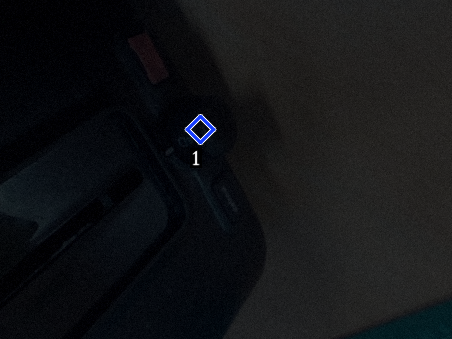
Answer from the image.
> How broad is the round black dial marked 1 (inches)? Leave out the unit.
1.5
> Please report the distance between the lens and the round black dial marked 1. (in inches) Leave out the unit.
10.1
